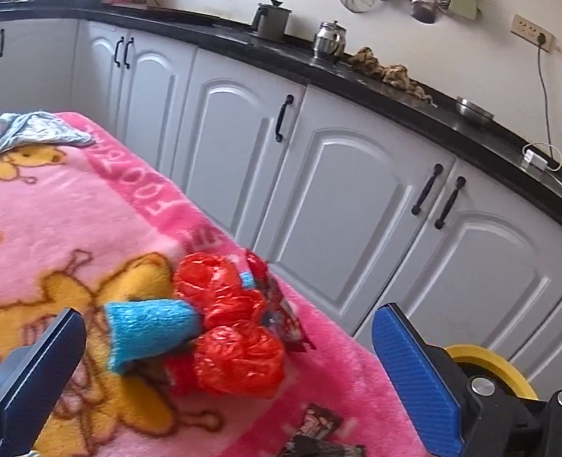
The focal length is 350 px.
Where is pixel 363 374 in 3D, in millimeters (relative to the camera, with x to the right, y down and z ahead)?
(83, 139, 313)

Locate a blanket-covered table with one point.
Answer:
(24, 253)

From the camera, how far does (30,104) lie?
1.260 m

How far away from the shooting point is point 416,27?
42.42 inches

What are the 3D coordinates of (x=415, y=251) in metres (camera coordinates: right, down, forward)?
(0.319, 0.055, 0.793)

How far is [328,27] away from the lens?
1025 mm

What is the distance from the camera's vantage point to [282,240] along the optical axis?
39.68 inches

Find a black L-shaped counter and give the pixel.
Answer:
(396,93)

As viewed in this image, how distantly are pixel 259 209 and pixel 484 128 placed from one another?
30.91 inches

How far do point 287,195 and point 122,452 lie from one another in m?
0.809

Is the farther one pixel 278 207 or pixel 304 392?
pixel 278 207

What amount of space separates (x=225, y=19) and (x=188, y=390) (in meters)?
1.631

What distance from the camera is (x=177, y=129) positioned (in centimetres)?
110.6

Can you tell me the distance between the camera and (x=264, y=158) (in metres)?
0.951

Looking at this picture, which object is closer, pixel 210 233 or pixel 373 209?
pixel 210 233

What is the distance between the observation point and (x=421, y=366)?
8.5 cm

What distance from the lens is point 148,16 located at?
1050mm

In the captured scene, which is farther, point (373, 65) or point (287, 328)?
point (373, 65)

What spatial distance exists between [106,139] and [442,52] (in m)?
1.136

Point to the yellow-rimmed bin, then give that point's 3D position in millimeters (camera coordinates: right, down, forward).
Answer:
(505, 368), at (372, 223, 454)
